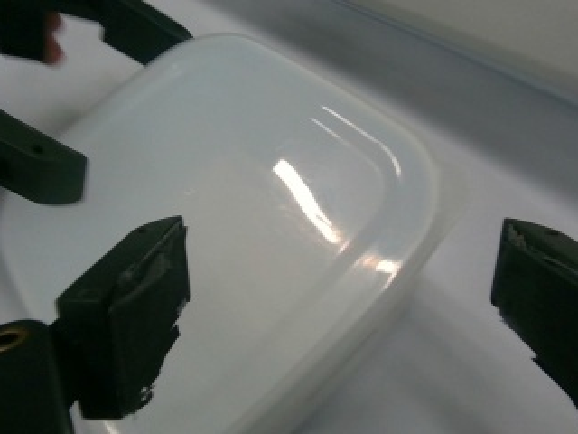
How far do you reckon the spot at pixel <158, 37> is from the spot at pixel <540, 259>? (Unit: cm) -> 16.3 cm
how far apart the spot at pixel <156, 330> and the spot at pixel <307, 51>
(Unit: cm) -> 19.4 cm
Check: the spot at pixel <307, 51> nearer than 9 cm to camera? Reply YES or NO. -> NO
